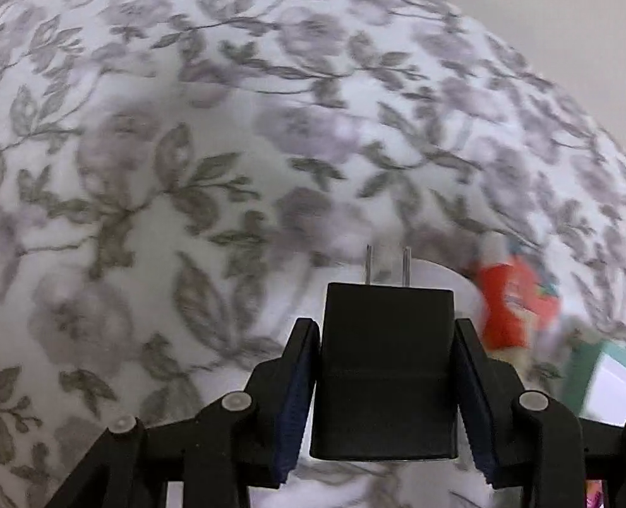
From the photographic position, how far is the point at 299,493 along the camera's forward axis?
182 millimetres

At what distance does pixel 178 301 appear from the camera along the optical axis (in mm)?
207

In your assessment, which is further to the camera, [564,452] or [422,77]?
[422,77]

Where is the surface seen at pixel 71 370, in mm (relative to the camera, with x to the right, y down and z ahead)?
(-138, 65, 180)

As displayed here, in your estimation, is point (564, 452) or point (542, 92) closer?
point (564, 452)

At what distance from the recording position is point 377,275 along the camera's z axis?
233 millimetres

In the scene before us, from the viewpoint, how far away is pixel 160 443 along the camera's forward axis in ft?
0.23

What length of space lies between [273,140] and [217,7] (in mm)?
164

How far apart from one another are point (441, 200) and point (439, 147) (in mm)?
49

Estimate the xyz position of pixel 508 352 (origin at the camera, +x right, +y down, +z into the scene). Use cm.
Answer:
(10.5, 5.6, 18.8)

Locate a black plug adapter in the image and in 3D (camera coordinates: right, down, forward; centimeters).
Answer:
[385, 372], at (1.8, 3.1, 9.6)

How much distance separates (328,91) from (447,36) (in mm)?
173

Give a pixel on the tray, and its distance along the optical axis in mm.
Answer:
[590,365], 212 mm

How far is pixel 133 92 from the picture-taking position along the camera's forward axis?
0.24m

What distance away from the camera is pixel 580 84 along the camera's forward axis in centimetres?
34.0

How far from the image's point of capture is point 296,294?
0.22m

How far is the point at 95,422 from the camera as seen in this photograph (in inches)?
6.81

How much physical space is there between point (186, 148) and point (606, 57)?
44.1 cm

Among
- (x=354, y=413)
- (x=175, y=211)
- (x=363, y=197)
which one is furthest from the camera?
(x=363, y=197)
